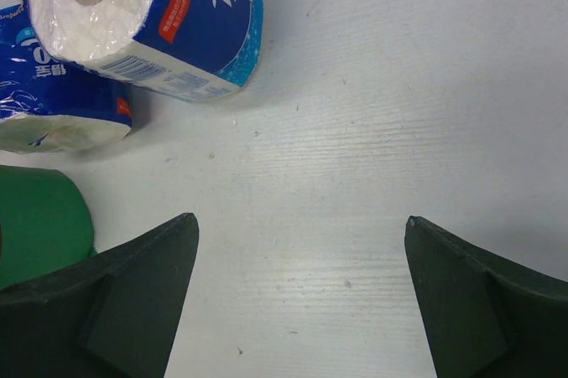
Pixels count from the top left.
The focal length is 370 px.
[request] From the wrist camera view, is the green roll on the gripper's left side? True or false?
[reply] True
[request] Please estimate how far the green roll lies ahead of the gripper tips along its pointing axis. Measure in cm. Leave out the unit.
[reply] 7.6
